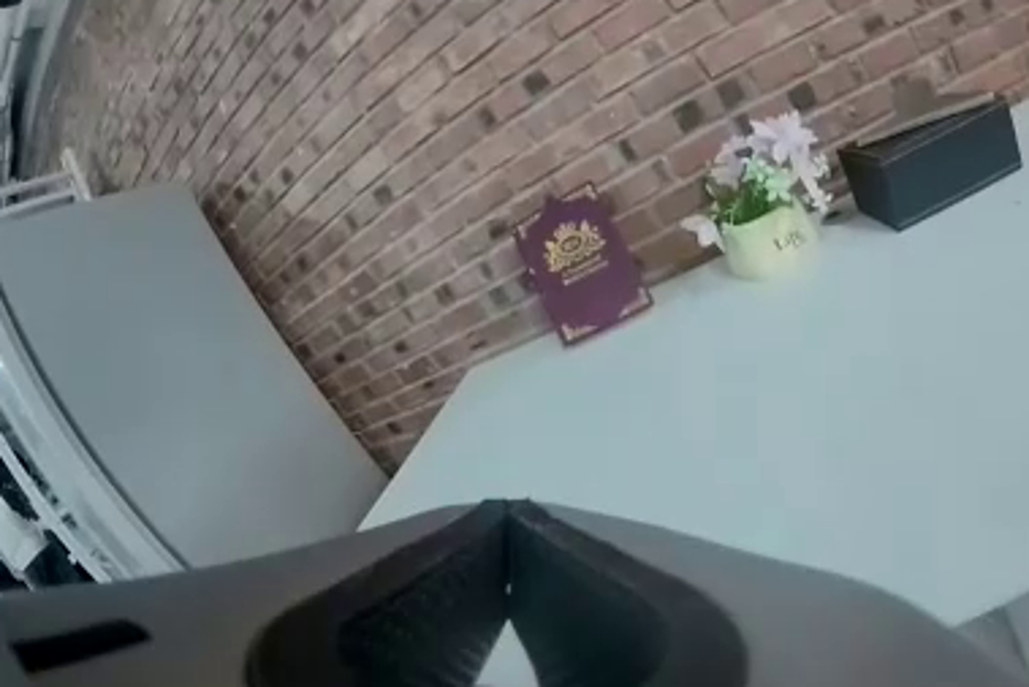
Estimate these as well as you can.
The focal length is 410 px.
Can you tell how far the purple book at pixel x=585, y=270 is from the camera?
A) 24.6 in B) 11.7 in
A) 24.6 in
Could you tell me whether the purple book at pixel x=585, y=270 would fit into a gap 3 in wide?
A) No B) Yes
A) No
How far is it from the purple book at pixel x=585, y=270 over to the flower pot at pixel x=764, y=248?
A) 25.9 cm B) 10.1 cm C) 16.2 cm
A) 25.9 cm
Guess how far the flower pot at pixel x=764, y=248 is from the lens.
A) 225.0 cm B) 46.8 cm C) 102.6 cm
B) 46.8 cm
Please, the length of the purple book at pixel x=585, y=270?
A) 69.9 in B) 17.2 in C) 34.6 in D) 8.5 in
D) 8.5 in
